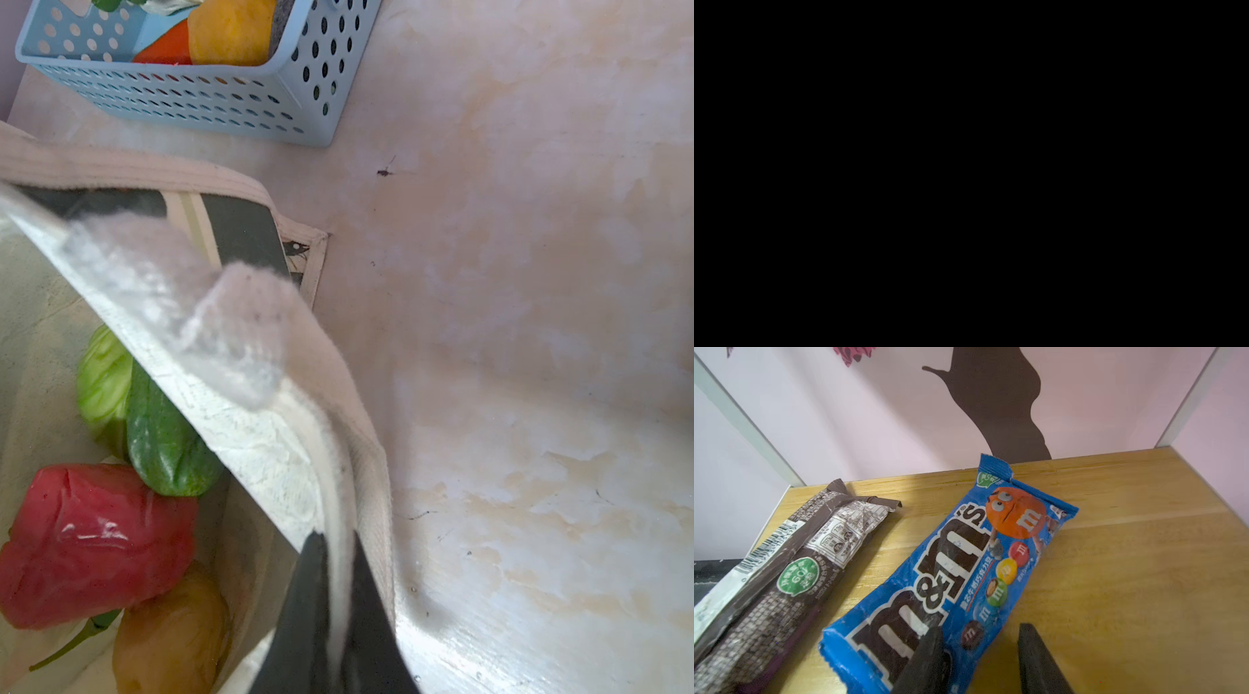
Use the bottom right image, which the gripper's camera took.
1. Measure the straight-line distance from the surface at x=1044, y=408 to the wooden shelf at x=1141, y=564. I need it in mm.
122 millimeters
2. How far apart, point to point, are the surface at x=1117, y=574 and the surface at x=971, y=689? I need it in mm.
86 millimeters
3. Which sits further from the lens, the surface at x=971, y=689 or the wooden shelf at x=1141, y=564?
the wooden shelf at x=1141, y=564
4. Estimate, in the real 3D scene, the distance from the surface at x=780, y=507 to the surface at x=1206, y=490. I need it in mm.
281 millimeters
